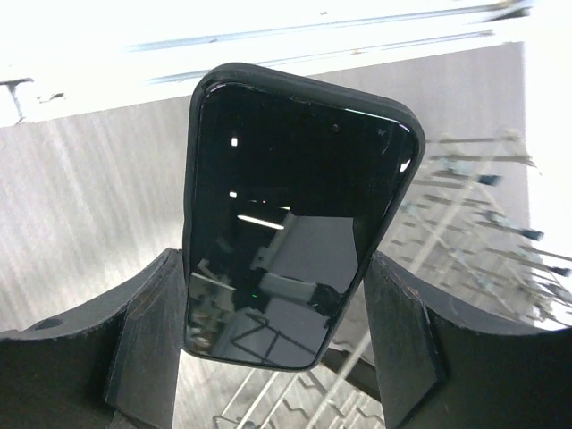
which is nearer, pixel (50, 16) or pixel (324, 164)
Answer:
pixel (324, 164)
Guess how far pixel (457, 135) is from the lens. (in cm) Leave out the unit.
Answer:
47.0
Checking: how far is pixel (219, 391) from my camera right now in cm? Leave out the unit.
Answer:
39.7
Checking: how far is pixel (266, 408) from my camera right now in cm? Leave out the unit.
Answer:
42.2
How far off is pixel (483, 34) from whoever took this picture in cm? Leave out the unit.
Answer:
48.7
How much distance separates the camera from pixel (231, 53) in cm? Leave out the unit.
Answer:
38.3
